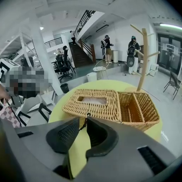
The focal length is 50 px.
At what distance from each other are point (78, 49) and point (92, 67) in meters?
3.092

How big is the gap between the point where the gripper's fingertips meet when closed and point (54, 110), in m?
0.285

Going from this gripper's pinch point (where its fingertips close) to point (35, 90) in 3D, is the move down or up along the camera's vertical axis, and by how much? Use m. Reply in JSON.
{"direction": "up", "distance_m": 0.053}

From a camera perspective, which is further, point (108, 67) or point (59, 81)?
point (108, 67)

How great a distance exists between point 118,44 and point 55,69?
3549 millimetres

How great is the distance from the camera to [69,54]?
8.800 feet

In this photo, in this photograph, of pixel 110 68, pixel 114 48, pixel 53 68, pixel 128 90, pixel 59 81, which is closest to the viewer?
pixel 128 90

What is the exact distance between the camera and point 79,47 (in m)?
4.052

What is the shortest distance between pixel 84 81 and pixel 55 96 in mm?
1165

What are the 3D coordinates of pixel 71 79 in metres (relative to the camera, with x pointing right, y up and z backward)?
(-0.665, 0.402, -1.748)

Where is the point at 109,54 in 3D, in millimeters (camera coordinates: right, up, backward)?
(1159, 2150, -2783)

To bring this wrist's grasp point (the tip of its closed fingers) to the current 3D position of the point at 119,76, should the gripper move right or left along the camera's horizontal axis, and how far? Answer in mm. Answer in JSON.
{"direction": "right", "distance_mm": 1224}

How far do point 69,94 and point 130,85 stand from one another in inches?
18.69

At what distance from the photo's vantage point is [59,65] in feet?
8.671

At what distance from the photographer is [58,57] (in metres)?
2.469

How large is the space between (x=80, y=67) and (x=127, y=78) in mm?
2563

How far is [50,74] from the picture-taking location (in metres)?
1.174

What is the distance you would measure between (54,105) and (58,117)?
1.245 m

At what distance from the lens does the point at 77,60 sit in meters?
3.397

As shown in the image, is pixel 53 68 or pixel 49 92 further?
pixel 49 92

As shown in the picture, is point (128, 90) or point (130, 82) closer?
point (128, 90)

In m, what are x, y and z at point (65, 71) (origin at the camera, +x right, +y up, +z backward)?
(-0.881, 0.700, -1.653)

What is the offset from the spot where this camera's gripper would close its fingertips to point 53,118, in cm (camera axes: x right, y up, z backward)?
(-19.0, -10.8, -13.7)

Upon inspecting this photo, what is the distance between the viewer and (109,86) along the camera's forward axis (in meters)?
0.403

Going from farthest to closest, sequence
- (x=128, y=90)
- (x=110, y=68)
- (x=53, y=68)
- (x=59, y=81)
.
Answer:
(x=110, y=68) > (x=59, y=81) > (x=53, y=68) > (x=128, y=90)

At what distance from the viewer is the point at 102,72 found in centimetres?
199.4

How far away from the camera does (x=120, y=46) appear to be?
2.345m
